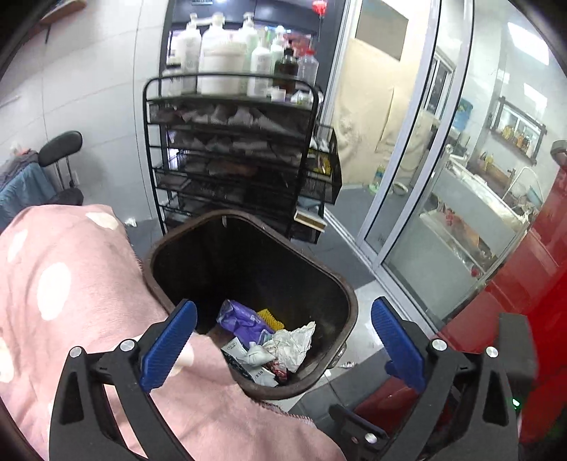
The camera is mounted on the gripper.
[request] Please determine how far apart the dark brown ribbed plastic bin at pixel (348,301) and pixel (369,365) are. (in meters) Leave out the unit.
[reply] 0.740
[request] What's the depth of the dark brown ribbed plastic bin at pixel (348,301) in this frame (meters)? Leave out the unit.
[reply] 0.282
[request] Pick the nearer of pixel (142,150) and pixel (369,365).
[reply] pixel (369,365)
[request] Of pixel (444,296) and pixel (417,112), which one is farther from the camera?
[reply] pixel (444,296)
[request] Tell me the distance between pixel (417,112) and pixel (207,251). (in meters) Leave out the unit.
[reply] 1.012
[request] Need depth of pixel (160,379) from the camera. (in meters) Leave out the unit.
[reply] 0.063
